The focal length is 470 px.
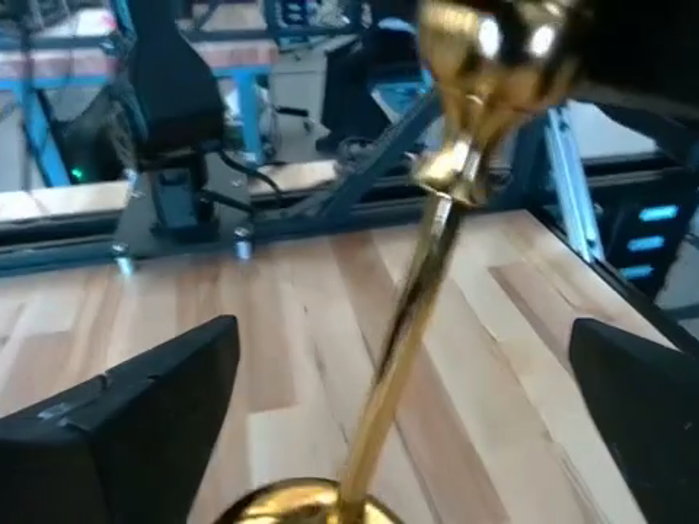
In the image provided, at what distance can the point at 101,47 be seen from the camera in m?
1.305

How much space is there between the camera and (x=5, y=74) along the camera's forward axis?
1248mm

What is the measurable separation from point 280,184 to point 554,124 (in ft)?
1.022

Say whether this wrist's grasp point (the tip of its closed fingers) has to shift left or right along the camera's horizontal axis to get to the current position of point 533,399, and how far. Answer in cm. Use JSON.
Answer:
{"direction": "right", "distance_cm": 10.9}

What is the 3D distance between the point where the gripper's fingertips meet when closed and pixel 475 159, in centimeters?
5.0

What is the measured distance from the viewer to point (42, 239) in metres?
0.474

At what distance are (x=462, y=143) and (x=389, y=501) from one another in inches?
9.19

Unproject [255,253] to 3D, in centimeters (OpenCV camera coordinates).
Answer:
(-9.0, -0.8, 46.0)

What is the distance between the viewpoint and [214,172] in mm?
486

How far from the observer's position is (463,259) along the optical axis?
0.446m

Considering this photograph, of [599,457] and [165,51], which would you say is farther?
[165,51]

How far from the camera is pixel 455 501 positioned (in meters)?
0.254

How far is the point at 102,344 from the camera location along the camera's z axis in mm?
361

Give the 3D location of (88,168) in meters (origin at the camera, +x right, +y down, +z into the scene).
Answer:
(-0.875, -0.315, 1.604)

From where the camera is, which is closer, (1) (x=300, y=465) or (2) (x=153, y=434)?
(2) (x=153, y=434)

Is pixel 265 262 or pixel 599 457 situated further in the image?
pixel 265 262

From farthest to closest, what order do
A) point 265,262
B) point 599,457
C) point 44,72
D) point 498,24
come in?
1. point 44,72
2. point 265,262
3. point 599,457
4. point 498,24

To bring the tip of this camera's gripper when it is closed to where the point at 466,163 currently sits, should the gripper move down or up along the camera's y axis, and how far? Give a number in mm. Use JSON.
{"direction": "up", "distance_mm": 36}

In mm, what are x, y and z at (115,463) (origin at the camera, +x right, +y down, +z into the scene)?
(-31, 27, 64)

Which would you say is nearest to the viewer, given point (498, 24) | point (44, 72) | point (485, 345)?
point (498, 24)

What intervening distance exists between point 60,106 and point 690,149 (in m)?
1.581

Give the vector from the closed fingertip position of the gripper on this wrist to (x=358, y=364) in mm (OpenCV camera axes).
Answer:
(-6, 54, 230)

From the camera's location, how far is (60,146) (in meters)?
1.398

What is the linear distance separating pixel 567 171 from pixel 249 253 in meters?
0.321

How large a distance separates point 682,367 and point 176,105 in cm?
38.2

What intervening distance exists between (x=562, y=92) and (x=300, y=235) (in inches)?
16.60

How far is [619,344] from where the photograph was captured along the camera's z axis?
0.286 ft
